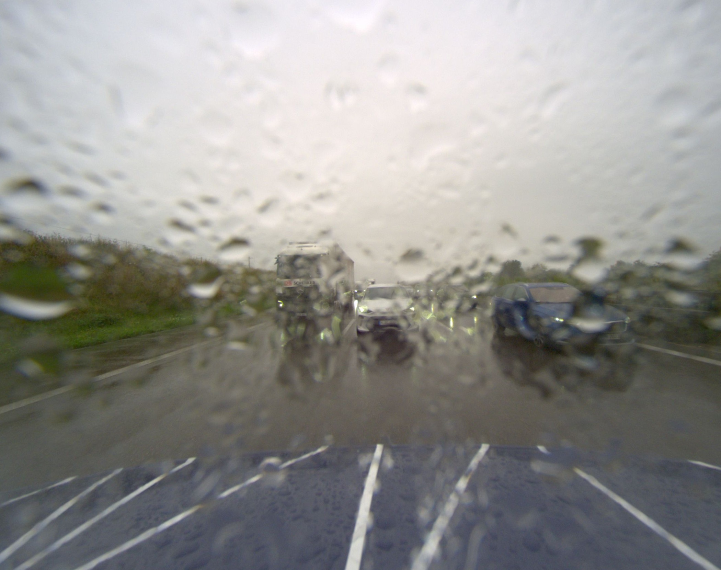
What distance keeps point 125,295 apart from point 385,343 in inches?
611

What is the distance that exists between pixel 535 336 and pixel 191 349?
29.8ft

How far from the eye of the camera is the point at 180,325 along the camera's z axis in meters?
14.3

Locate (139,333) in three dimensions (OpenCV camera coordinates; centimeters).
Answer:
(-813, 180, 1220)

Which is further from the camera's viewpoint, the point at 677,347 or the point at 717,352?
the point at 677,347

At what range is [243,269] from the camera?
38.8 meters

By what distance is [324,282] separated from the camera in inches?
573

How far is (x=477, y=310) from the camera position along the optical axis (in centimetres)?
1764

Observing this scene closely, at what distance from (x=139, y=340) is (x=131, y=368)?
5.64 m

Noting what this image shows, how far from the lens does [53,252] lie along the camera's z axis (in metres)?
17.0

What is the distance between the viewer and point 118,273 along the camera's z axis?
1750 cm

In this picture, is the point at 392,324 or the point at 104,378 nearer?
the point at 104,378

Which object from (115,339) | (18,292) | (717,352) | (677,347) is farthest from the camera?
(18,292)

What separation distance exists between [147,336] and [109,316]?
336cm

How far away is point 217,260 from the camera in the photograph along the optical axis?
120ft

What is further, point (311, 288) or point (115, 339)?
point (311, 288)

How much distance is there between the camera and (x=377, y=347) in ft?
27.8

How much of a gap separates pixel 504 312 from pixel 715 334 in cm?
445

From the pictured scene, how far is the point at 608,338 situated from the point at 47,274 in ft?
70.9

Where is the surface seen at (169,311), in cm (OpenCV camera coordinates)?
(-1087, 152, 1873)

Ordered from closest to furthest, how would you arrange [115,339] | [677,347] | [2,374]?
[677,347] → [2,374] → [115,339]

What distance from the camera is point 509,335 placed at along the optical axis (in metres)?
9.22

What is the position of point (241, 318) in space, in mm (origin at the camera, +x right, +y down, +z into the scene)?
(-7314, 2116, 20100)
